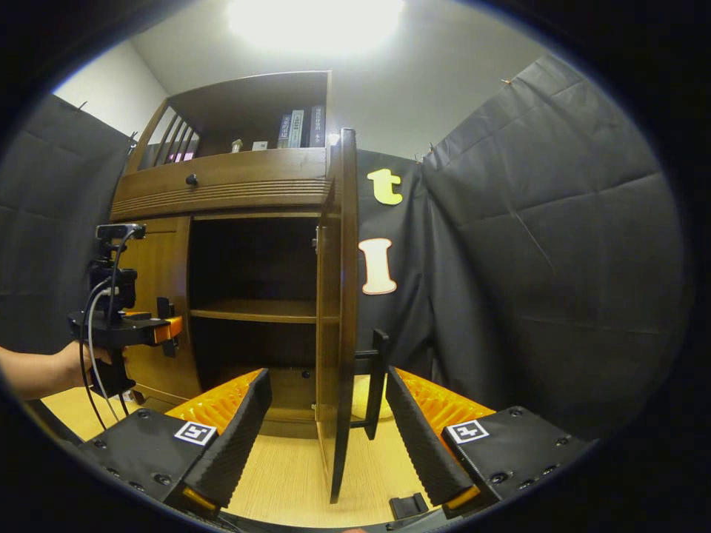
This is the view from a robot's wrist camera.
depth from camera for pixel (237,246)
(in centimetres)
71.0 cm.
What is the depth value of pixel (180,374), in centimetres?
36.3 cm.
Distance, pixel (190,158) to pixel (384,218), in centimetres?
98.6 cm.
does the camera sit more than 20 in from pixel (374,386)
No.
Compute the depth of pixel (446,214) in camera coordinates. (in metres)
1.061 m.
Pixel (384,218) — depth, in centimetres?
121.6 cm.
